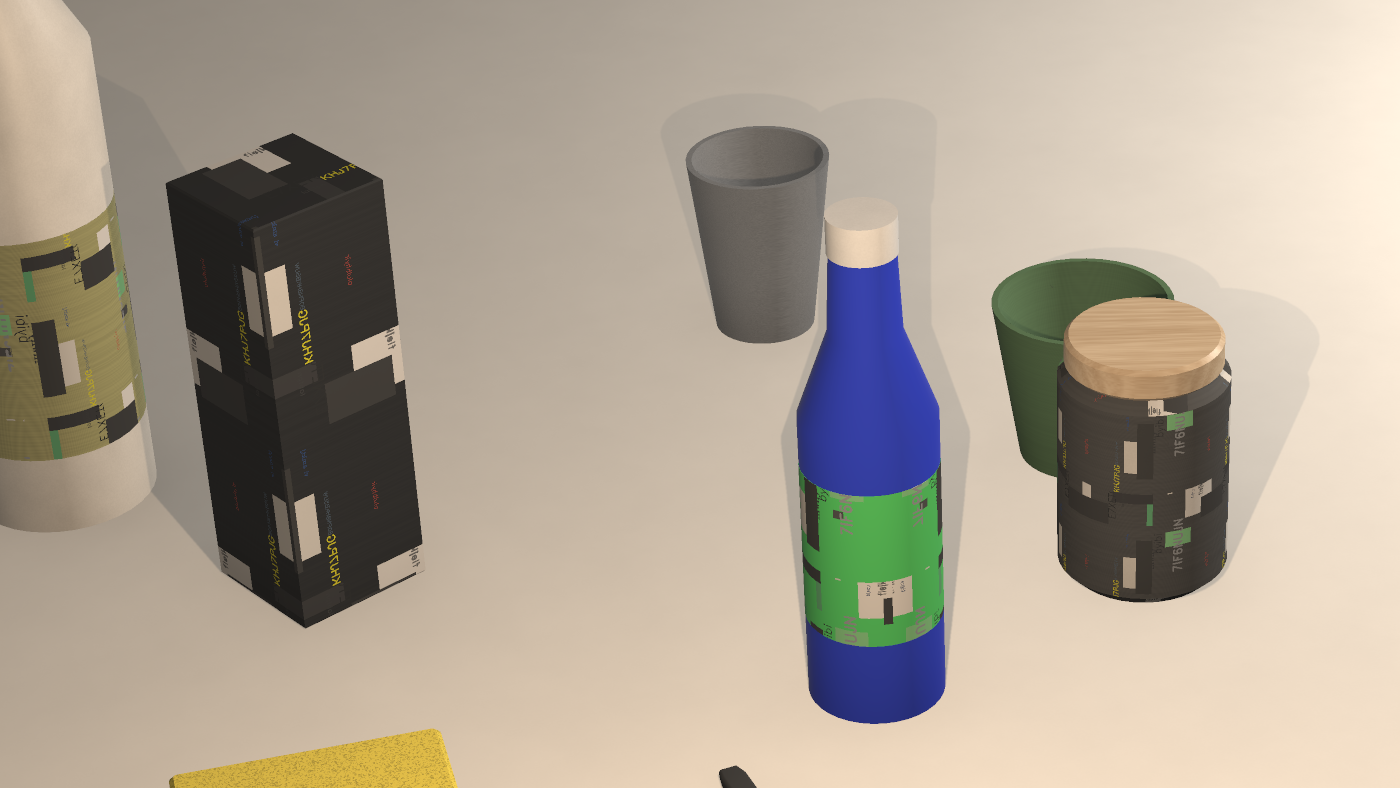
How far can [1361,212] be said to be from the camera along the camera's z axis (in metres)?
1.891

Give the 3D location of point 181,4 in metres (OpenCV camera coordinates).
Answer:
(-0.330, -0.248, 2.224)

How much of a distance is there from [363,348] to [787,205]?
28.7cm

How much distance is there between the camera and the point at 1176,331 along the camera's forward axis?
154.1 centimetres

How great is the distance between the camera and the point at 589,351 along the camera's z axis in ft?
5.913

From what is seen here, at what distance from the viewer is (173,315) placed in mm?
1861

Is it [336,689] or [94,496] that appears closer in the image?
[336,689]

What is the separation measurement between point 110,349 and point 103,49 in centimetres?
56.3

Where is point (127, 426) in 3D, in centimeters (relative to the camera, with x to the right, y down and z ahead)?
(-27.4, 1.6, 167.4)

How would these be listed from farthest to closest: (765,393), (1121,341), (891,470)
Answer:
(765,393) > (1121,341) > (891,470)

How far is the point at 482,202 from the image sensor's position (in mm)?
1958

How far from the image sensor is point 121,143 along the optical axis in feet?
6.725

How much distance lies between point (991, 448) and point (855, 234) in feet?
1.044

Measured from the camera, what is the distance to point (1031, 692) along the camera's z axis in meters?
1.518

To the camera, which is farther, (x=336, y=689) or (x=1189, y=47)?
(x=1189, y=47)

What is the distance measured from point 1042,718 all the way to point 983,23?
73.1 centimetres

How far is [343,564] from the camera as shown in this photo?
62.68 inches
